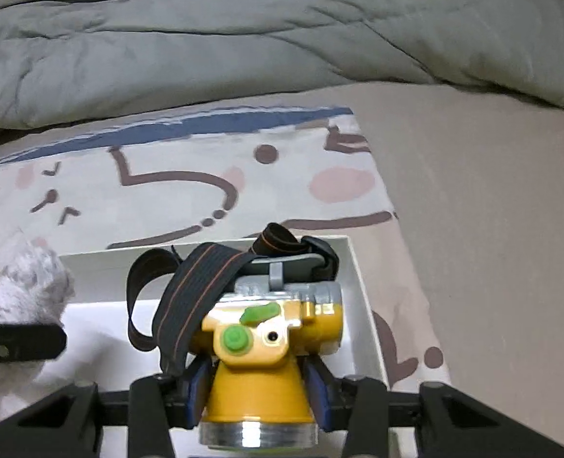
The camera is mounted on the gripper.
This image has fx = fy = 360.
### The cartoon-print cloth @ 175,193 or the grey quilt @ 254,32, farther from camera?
the grey quilt

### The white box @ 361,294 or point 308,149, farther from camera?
point 308,149

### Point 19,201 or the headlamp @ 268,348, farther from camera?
point 19,201

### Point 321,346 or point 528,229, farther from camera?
point 528,229

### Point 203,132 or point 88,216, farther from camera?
point 203,132

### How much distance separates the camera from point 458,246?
30.4 centimetres

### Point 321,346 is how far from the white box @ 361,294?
8.4 centimetres

